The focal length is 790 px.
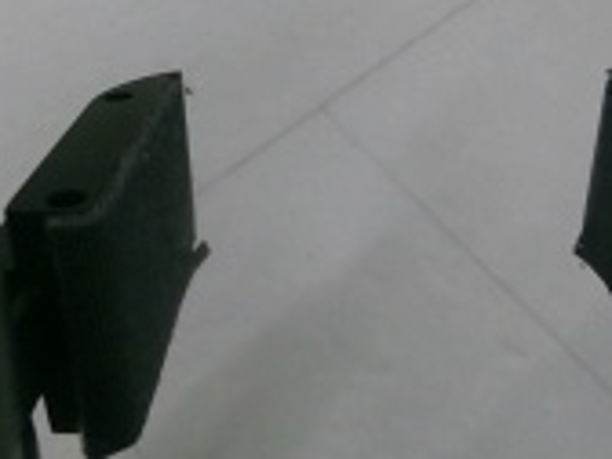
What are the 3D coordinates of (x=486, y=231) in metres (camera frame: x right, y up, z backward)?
(0.035, 0.000, -0.151)

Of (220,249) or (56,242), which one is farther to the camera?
(220,249)

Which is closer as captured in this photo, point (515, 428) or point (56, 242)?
point (56, 242)

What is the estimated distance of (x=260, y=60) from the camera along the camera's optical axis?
0.170 meters

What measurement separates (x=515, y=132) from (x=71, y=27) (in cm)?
9.9

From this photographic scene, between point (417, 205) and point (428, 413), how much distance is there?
0.040 metres

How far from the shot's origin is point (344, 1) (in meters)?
0.177

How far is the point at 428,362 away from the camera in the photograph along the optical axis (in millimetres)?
140

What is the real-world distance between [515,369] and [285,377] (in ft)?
0.133

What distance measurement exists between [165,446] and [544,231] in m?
0.080

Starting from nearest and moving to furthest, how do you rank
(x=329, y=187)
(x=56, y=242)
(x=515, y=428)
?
(x=56, y=242), (x=515, y=428), (x=329, y=187)

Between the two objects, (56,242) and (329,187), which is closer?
(56,242)

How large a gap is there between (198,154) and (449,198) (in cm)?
5.1

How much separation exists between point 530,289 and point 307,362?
43 millimetres

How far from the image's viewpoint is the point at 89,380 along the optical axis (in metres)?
0.084

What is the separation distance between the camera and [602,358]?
13.9 centimetres

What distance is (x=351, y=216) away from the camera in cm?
15.3

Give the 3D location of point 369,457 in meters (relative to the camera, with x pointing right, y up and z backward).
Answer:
(0.011, -0.038, -0.133)

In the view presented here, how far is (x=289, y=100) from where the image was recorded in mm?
165

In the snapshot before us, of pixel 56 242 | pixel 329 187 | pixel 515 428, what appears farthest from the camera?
pixel 329 187

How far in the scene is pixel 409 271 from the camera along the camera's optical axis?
0.148 meters

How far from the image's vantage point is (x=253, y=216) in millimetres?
154

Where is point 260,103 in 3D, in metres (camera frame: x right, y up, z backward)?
(-0.009, 0.026, -0.165)
